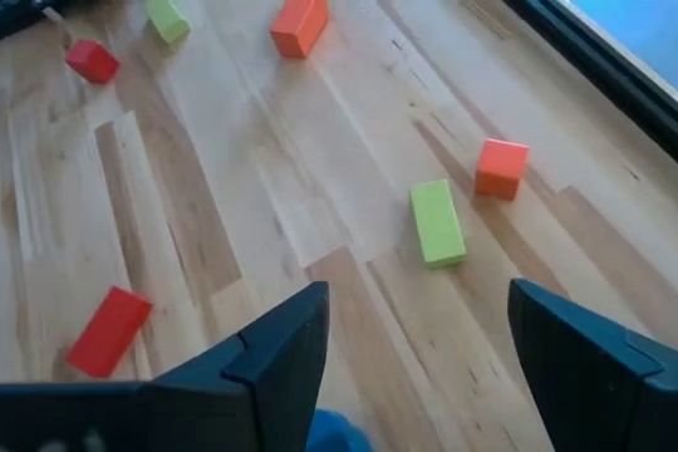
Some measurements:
1. Is the straight-line separation between the orange cube at pixel (x=501, y=166) and the gripper's fingertips at most 10 cm?
no
2. Holding the gripper in place, would the yellow-green bar need a rightward shift to come in line with it?
no
3. Would a 40 cm advance of the gripper leave its fingertips short of the spot where they're even with the yellow-green bar?
no
